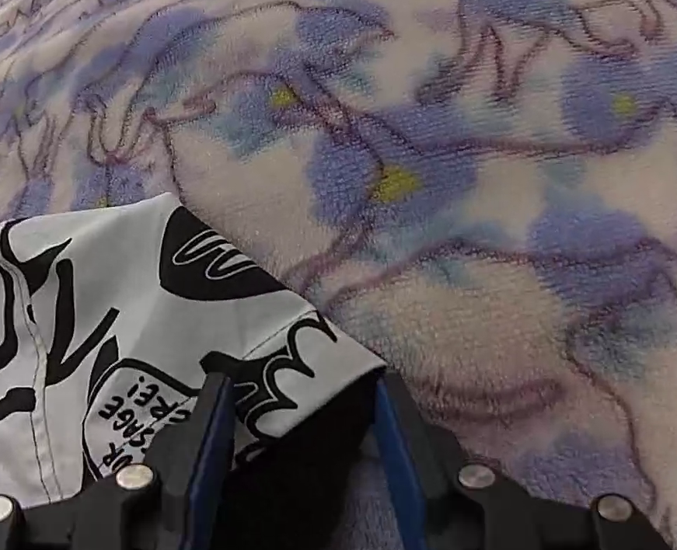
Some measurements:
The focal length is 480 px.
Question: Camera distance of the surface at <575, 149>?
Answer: The surface at <575, 149> sits about 13.5 cm away.

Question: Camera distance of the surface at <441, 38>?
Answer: The surface at <441, 38> sits about 16.3 cm away.

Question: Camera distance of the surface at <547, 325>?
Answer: The surface at <547, 325> sits about 12.1 cm away.

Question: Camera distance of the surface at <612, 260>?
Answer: The surface at <612, 260> sits about 12.1 cm away.

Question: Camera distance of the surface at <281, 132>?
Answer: The surface at <281, 132> sits about 16.7 cm away.

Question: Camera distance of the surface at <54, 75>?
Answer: The surface at <54, 75> sits about 22.9 cm away.

